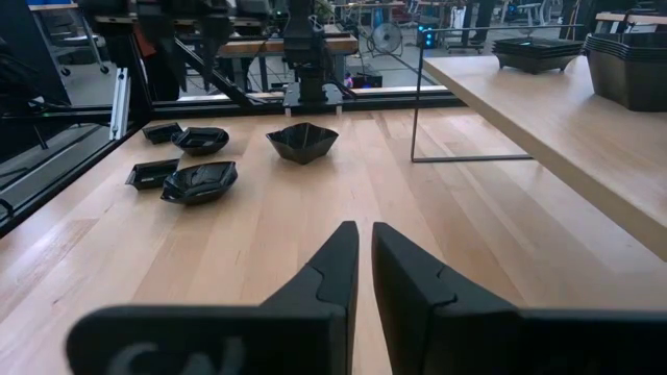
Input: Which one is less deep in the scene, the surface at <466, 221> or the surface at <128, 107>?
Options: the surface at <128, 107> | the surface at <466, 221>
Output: the surface at <466, 221>
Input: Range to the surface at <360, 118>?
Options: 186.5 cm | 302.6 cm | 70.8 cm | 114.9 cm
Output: 70.8 cm
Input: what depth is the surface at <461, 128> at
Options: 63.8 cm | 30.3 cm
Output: 63.8 cm
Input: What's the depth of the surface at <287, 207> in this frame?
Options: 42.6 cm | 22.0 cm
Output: 42.6 cm
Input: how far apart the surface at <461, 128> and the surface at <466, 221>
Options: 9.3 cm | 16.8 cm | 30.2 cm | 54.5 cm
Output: 30.2 cm
